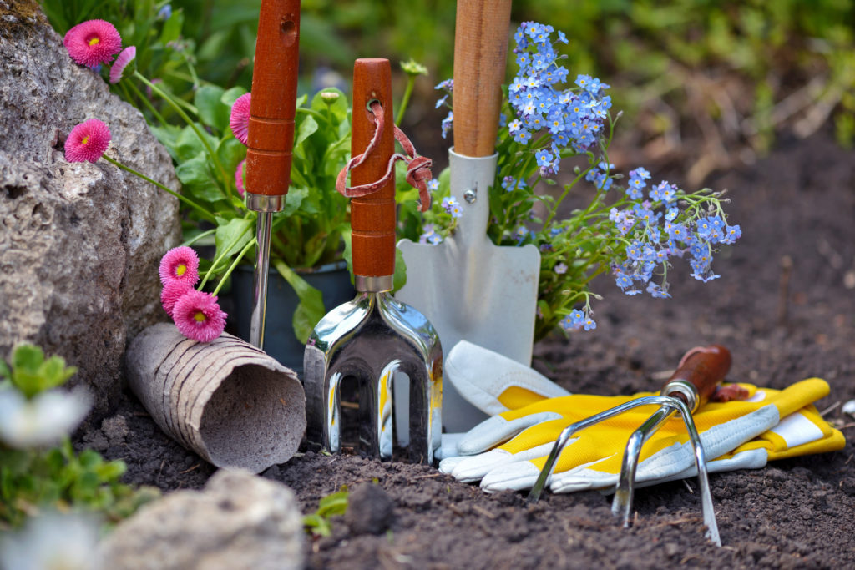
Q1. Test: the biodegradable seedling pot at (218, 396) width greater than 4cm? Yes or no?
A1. yes

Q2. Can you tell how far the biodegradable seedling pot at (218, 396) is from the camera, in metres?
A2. 0.677m

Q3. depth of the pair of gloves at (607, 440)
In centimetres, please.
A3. 70.3cm

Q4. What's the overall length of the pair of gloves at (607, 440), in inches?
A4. 9.6in

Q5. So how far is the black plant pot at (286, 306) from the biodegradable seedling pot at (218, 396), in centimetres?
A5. 10.2cm

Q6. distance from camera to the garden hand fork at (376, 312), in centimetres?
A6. 68.5cm

